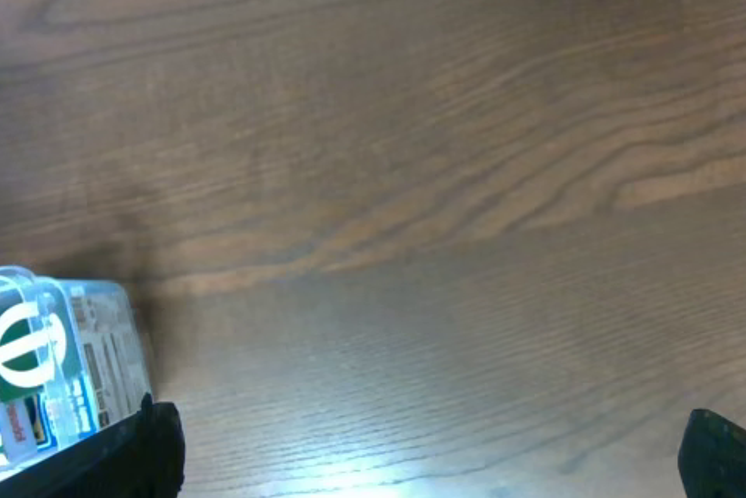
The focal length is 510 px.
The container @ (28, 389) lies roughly three hundred fifty-two millimetres from the fingertips.
